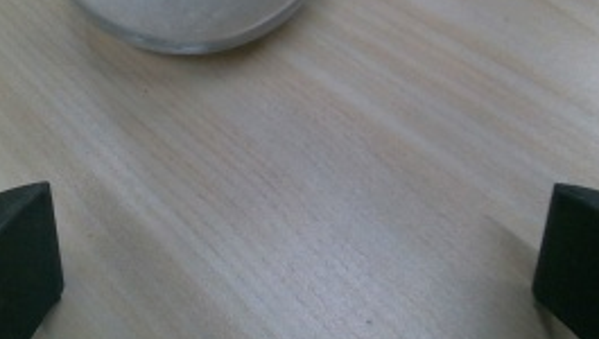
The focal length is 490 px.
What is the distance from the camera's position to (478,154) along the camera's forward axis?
0.174 meters

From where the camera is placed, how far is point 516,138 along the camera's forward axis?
0.583 feet

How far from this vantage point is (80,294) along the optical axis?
0.143m

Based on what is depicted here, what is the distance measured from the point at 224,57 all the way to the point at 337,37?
0.145 feet

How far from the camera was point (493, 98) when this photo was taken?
0.184 metres

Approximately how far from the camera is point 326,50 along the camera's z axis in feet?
0.617

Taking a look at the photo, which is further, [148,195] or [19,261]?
[148,195]

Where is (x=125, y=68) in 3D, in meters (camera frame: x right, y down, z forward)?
(-0.065, -0.038, 0.178)

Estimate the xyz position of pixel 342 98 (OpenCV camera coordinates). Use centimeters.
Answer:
(1.5, -2.6, 18.0)

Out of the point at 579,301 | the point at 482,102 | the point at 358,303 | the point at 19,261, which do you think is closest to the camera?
the point at 19,261

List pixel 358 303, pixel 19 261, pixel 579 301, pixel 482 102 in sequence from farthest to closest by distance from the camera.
pixel 482 102, pixel 358 303, pixel 579 301, pixel 19 261

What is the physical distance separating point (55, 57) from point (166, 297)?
102mm

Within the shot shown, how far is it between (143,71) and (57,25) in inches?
1.65

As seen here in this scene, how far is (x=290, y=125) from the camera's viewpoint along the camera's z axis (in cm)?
17.4

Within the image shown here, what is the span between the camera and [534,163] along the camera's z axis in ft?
0.572

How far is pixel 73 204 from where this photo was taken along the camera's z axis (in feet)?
0.507

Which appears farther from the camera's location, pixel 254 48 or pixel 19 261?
pixel 254 48

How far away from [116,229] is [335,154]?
77 millimetres

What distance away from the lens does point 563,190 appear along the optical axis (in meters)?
0.115

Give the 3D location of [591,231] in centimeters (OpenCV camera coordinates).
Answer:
(5.7, 1.2, 10.1)

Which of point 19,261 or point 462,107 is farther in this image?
point 462,107

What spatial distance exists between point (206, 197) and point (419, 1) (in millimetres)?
117

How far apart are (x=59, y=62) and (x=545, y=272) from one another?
0.564ft
